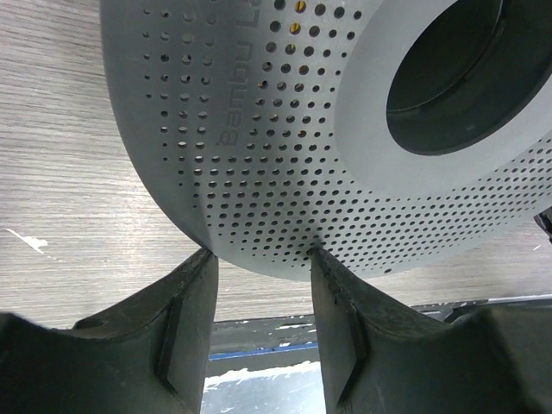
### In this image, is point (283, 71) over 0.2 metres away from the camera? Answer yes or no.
No.

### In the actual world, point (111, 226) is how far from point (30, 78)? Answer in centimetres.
9

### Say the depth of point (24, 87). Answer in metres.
0.14

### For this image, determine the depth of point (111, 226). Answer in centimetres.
20

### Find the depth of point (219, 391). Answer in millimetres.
414

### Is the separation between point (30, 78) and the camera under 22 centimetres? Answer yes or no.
Yes.

